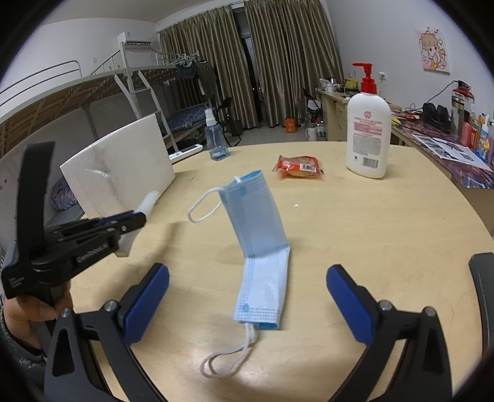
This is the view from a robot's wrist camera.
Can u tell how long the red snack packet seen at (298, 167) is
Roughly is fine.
3 in

